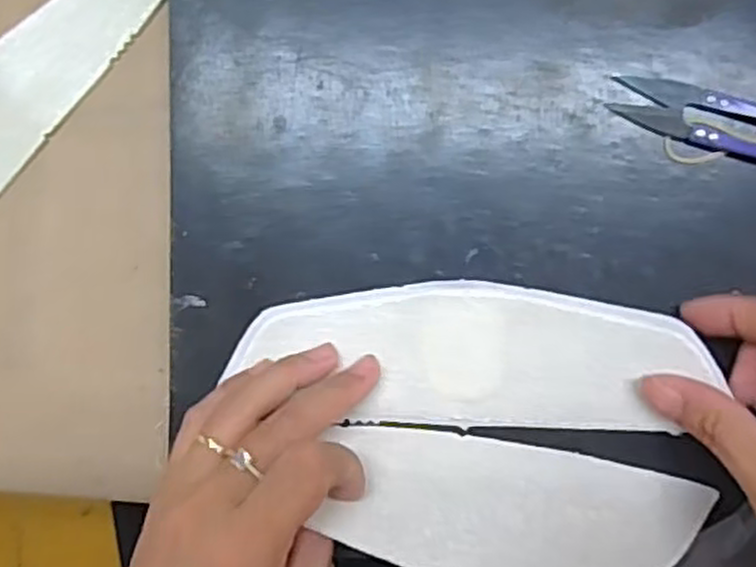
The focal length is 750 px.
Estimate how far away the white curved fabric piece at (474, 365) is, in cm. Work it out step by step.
Edge pixels: (221, 374), (730, 391)
Real size ≈ 20.4 cm
Apparent size = sqrt((730 - 221)^2 + (391 - 374)^2) = 509 px
Distance from the camera = focal length * real size / apparent size = 750 * 20.4 / 509 = 30.1 cm
